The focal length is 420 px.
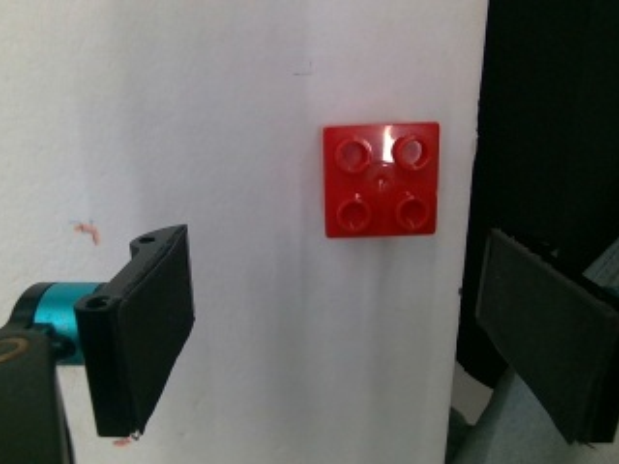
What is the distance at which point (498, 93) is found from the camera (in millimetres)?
231

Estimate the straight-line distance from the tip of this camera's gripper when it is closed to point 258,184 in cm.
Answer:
5.6

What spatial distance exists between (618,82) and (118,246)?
0.860 feet

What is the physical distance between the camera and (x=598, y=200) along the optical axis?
24.2cm

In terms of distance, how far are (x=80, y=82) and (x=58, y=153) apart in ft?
0.09

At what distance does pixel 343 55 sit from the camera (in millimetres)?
146

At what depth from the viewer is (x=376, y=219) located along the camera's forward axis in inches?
4.64

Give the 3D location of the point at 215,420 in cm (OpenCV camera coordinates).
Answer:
(-4.1, 8.3, 18.3)

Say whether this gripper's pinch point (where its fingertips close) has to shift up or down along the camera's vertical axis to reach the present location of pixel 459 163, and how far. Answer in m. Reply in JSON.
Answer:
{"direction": "up", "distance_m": 0.032}

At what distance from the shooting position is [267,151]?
0.15 metres

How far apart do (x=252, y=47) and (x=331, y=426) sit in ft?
0.51

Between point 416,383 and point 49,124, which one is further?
point 416,383

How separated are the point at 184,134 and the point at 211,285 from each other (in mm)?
60

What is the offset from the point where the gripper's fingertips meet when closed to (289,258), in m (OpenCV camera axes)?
(-0.013, 0.003, 0.050)

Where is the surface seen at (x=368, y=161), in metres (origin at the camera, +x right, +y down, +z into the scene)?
(0.015, -0.019, 0.111)

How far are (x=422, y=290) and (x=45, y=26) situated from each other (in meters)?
0.17

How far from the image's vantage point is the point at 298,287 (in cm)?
16.7

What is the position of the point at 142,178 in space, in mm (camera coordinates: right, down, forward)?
(-64, -20, 158)

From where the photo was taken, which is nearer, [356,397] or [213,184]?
[213,184]

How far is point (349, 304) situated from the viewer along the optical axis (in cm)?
16.8

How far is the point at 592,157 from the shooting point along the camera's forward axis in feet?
0.78

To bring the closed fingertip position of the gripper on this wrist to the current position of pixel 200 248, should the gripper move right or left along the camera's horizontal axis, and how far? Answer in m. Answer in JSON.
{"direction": "left", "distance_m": 0.048}

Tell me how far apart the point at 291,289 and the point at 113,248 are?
7.3 centimetres

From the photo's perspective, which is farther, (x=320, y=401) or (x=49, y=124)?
(x=320, y=401)

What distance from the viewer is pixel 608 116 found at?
23.2cm
